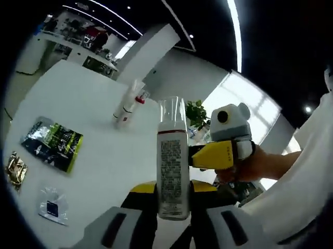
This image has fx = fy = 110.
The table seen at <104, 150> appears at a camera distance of 24.8 centimetres.
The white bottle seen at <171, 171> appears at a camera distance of 9.3 centimetres.
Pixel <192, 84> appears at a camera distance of 275.6 centimetres.
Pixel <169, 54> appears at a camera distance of 318.3 centimetres.
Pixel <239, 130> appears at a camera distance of 15.9 centimetres.
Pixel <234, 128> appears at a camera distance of 16.4 centimetres.
